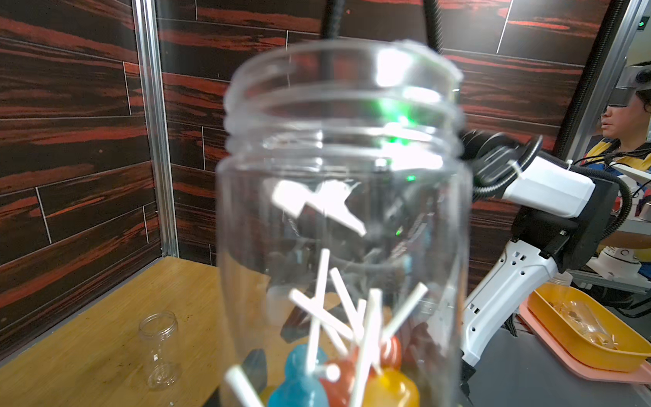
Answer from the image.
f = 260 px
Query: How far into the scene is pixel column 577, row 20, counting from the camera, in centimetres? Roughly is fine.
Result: 53 centimetres
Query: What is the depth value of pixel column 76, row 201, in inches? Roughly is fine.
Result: 22 inches
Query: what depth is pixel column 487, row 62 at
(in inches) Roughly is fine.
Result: 22 inches
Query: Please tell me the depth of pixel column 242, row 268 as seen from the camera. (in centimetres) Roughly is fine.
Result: 9 centimetres
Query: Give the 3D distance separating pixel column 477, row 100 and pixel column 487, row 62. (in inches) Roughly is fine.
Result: 3 inches
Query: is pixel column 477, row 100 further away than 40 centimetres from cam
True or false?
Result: true
